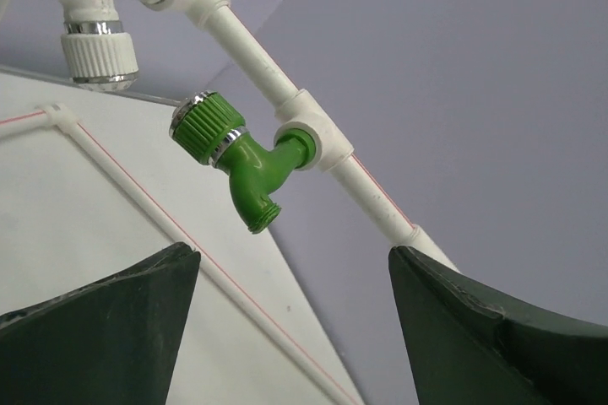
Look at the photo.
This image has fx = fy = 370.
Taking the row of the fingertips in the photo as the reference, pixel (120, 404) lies below it.
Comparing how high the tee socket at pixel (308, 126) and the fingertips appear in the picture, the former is higher.
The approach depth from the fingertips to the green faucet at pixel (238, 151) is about 6.9cm.
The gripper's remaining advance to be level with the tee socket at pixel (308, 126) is 12.2cm.
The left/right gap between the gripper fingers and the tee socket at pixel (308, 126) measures 0.9cm to the right.
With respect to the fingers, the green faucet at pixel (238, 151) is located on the left.
